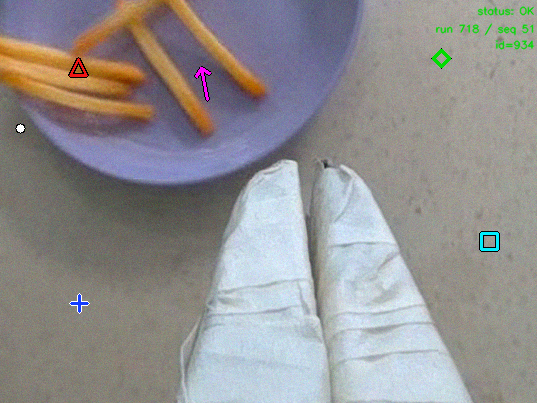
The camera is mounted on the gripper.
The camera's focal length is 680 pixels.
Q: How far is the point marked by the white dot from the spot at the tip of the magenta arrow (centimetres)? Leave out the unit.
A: 10.9
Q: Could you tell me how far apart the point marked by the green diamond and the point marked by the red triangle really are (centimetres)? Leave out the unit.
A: 19.7
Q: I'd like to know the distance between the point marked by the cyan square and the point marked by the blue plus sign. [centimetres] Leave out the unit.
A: 22.1
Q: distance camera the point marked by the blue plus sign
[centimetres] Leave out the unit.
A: 37.1
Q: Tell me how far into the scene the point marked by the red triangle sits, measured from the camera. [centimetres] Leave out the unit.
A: 37.8
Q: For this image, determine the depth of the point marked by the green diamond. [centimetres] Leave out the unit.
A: 36.9
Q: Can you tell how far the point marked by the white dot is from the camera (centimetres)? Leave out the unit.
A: 38.8
